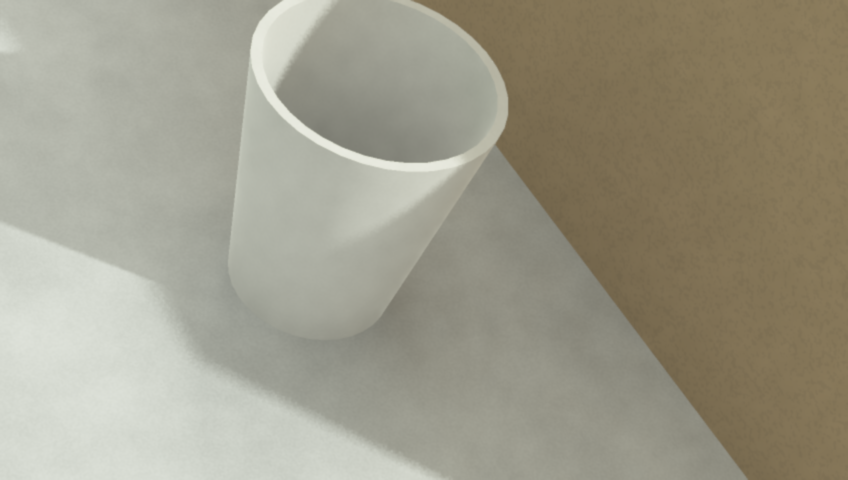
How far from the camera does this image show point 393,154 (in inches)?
19.69

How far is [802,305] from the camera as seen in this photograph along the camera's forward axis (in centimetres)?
46.8

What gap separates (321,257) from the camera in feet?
1.50

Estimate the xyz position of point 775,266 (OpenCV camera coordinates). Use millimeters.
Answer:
(99, 7, 474)

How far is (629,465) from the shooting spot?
0.49 metres

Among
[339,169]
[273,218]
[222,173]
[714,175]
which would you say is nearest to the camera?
[339,169]

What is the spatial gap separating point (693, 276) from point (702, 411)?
4.3 cm

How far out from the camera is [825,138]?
44.8 centimetres

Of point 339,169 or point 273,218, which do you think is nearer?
point 339,169

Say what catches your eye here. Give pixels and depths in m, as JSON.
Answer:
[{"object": "cup", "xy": [333, 201], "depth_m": 0.439}]

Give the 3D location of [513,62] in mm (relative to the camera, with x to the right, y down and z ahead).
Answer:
(29, -58, 554)

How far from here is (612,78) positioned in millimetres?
514

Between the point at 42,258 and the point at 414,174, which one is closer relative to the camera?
the point at 414,174

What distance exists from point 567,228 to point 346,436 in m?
0.12

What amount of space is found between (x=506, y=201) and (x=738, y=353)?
100mm

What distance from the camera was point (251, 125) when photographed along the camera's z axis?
17.58 inches

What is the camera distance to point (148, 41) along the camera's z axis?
1.829ft

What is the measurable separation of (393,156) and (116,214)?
8.4 cm
